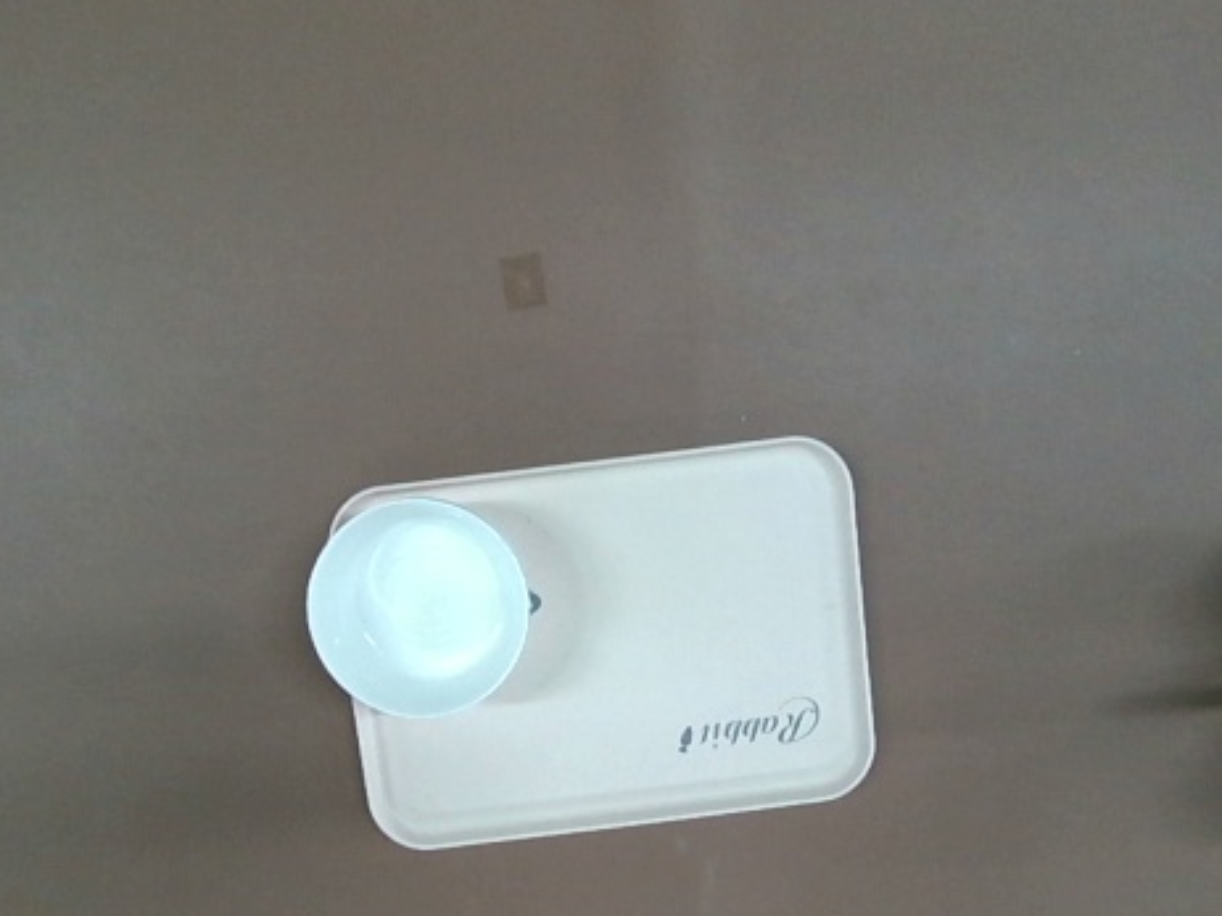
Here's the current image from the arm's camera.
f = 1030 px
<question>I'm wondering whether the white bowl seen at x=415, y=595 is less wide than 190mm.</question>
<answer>Yes</answer>
